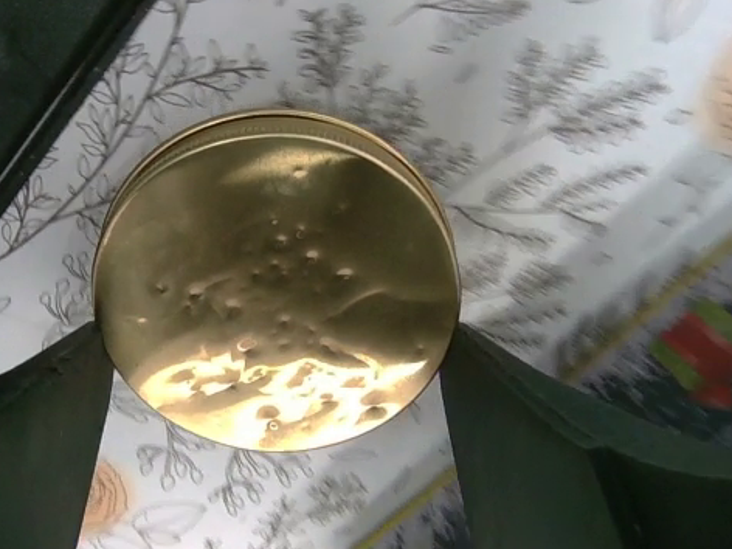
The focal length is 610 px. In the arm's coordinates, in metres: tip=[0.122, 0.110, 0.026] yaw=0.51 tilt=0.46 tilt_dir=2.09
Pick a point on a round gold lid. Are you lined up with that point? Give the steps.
Round gold lid: pixel (278, 290)
Going straight down, the gripper lands at: (278, 336)
Offset right in the image: about 0.001 m
Offset up in the image: about 0.020 m
Image right, in the arm's axes = (cos(yaw), sin(yaw)) = (cos(0.51), sin(0.51)) = (0.873, 0.488)
Image up, in the arm's axes = (-sin(yaw), cos(yaw)) = (-0.488, 0.873)
Move = offset right * image right + offset up * image up = 0.001 * (0.873, 0.488) + 0.020 * (-0.488, 0.873) = (-0.009, 0.018) m
Goal = tip + move = (0.122, 0.110) + (-0.009, 0.018) = (0.113, 0.128) m
Length of the move = sqrt((-0.009)^2 + 0.018^2) = 0.02012 m
Lined up (within 0.02 m)? 0.02012 >= 0.02, so no
